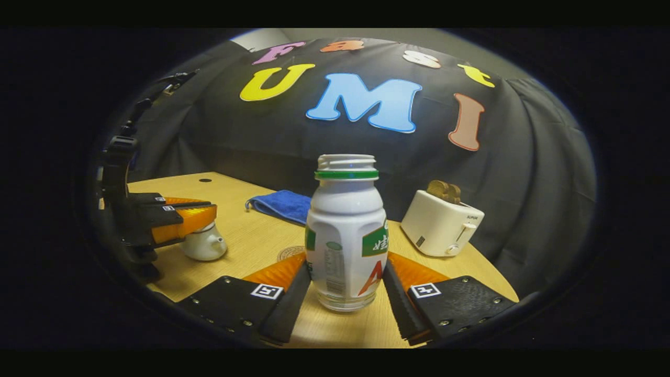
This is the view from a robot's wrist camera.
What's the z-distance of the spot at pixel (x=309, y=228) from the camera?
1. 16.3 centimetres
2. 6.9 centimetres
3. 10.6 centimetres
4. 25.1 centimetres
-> 3
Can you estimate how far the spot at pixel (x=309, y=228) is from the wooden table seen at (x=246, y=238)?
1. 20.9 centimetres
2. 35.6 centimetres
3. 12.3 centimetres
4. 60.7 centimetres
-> 1
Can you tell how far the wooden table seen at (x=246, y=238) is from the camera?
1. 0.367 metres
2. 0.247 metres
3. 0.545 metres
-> 2
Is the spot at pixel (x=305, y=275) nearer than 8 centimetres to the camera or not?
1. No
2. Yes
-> 1
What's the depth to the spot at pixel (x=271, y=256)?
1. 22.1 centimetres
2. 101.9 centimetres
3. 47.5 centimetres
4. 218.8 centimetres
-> 1
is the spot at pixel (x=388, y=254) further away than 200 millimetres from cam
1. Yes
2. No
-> 2
